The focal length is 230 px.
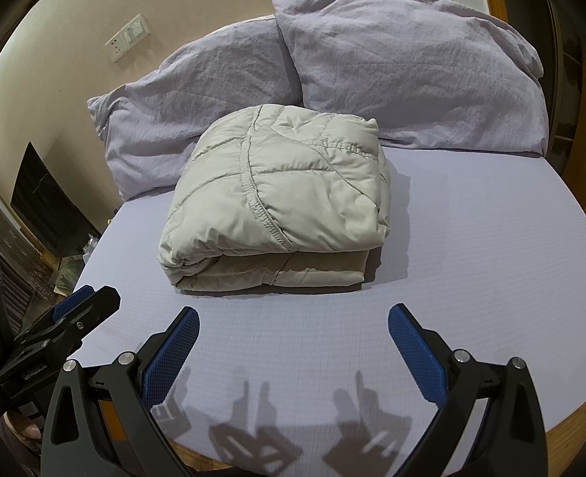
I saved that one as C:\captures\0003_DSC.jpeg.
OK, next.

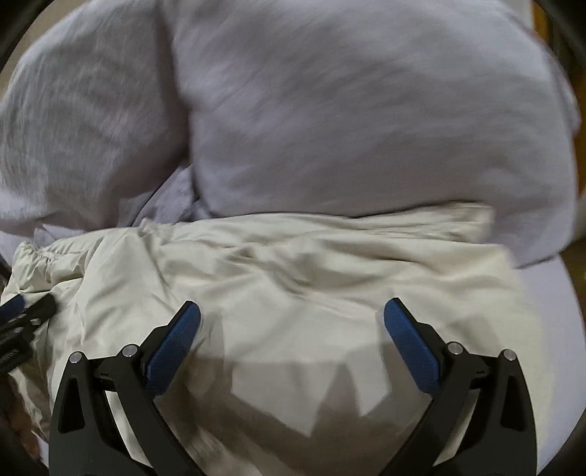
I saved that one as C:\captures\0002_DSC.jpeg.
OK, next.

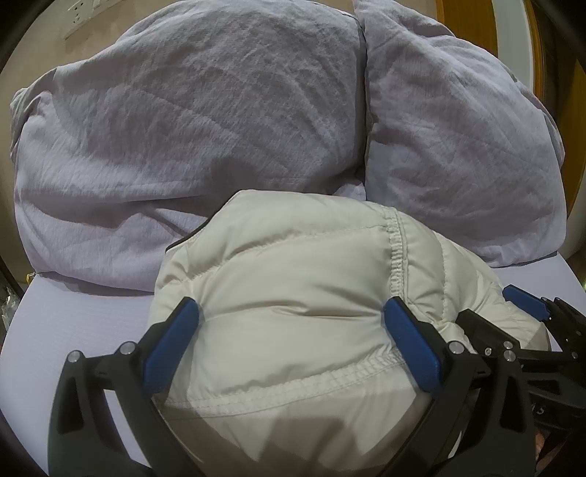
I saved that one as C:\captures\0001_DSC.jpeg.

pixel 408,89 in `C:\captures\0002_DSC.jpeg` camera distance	0.13m
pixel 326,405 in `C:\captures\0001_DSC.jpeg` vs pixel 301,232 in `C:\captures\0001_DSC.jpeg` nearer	Pixel 326,405 in `C:\captures\0001_DSC.jpeg`
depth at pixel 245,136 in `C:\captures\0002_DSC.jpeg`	0.15m
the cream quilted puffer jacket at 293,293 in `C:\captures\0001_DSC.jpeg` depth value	0.10m
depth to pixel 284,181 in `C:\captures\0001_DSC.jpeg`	0.20m
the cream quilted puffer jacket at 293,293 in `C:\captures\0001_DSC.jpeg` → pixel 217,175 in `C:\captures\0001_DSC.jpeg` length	0.13m
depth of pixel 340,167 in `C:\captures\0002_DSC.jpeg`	0.17m
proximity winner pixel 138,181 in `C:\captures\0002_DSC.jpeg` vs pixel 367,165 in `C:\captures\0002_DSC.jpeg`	Pixel 367,165 in `C:\captures\0002_DSC.jpeg`
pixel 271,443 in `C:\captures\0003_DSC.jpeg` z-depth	0.12m
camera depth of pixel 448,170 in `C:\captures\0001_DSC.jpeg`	0.19m
